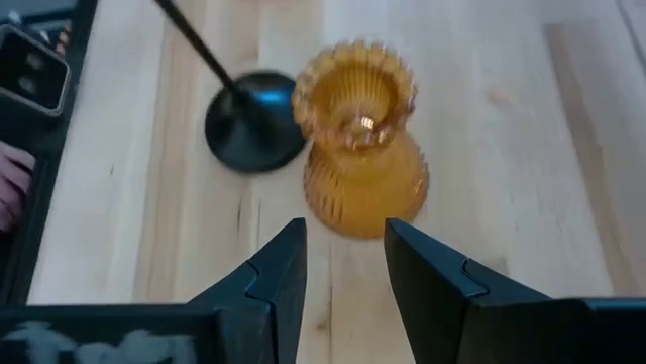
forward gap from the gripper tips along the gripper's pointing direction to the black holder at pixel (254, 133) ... 9.2 cm.
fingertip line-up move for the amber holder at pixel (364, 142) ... Right: 0.3 cm; up: 3.1 cm.
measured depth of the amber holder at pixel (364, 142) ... 10.2 cm.
